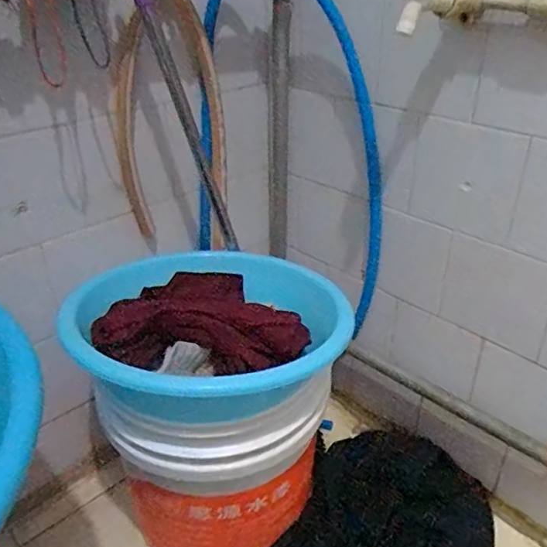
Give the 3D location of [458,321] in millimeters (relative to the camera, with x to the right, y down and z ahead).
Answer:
(276, 71, 793)

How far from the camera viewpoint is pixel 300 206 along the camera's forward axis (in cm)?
92.1

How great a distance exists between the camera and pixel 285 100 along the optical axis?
2.782 feet

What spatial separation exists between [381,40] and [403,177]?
0.613 ft

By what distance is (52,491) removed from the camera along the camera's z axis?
87.4 cm

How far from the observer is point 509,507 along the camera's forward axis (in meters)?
0.86

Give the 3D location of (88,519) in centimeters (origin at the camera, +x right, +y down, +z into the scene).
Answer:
(-30.2, 40.1, 87.0)

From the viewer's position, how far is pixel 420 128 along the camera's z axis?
71.0 cm

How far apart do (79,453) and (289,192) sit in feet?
1.87

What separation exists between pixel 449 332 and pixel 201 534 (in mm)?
455

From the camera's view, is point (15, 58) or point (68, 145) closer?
point (15, 58)

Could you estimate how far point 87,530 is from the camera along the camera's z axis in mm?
860

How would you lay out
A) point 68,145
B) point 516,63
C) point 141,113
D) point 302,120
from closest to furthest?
point 516,63
point 68,145
point 141,113
point 302,120

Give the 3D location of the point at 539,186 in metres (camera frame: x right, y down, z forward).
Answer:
(0.318, -0.104, 0.633)

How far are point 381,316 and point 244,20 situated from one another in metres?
0.52

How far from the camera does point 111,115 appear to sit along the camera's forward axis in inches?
27.70

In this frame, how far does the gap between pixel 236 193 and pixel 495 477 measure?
646 mm

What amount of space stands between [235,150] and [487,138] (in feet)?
1.40

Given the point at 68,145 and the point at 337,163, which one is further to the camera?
the point at 337,163

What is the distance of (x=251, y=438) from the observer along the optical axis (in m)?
0.59

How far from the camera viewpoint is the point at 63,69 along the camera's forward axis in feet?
1.99

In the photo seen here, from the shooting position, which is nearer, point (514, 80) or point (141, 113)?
point (514, 80)

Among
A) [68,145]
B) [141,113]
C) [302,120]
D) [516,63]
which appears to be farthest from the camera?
[302,120]
